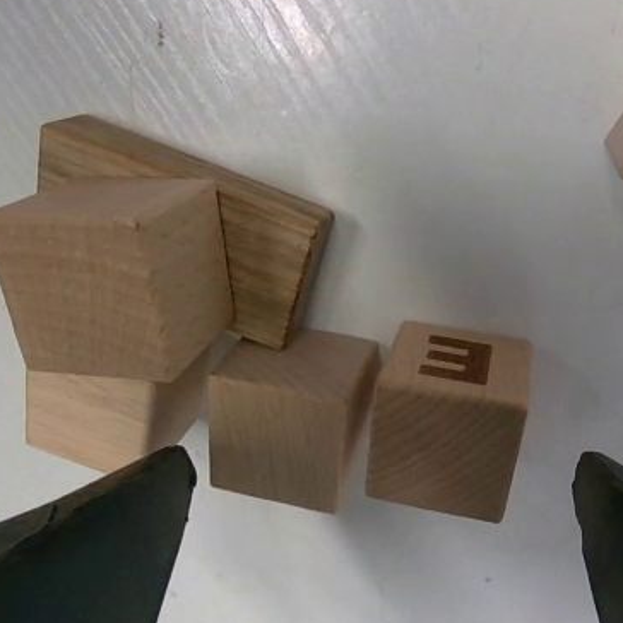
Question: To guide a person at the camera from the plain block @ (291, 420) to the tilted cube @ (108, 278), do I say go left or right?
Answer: Left

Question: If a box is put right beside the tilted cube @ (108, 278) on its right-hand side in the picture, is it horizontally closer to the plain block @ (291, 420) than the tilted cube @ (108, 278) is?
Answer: Yes

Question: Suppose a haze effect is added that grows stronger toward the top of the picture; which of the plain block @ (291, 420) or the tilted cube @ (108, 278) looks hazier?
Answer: The tilted cube

